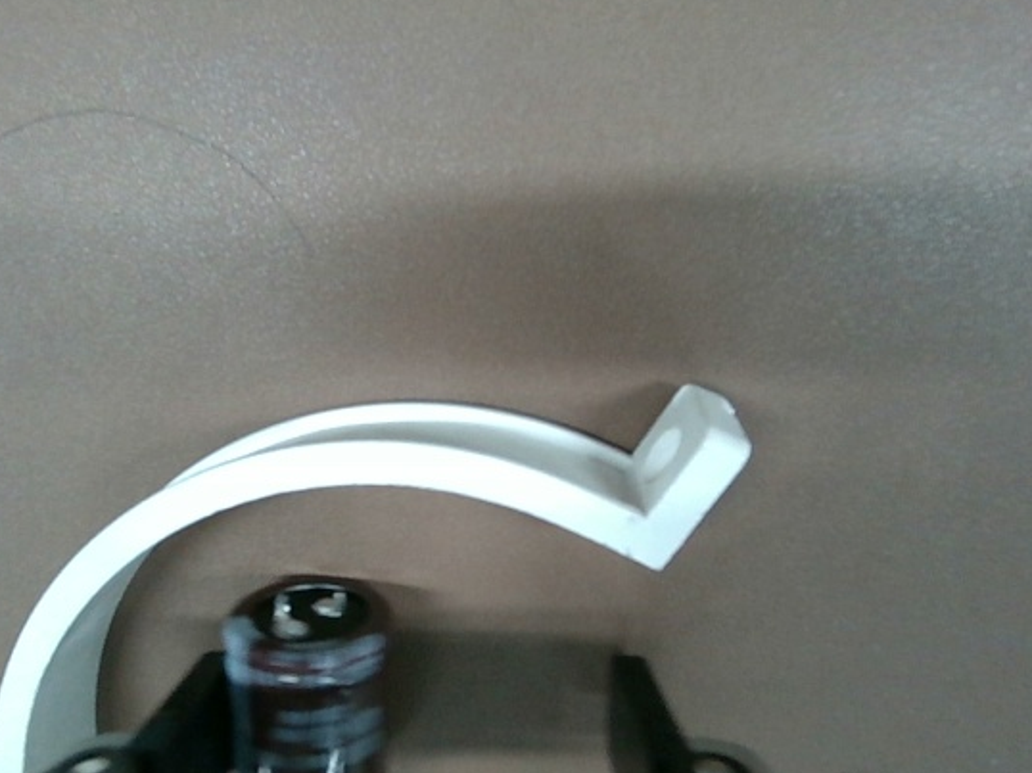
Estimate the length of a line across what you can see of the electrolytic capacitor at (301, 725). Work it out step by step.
Actual span ≈ 2.7 cm
Endpoints: (233, 725), (384, 725)
Span in the image = 384 - 233 = 151 px
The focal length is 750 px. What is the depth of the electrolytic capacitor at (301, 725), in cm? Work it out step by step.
Depth = focal length · actual span / span in the image = 750 · 2.7 / 151 = 13.4 cm
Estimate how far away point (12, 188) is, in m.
0.134
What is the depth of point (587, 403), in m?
0.138
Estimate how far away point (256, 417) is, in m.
0.143
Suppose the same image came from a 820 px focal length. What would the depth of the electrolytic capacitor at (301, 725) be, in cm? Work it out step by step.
Depth = focal length · actual span / span in the image = 820 · 2.7 / 151 = 14.7 cm
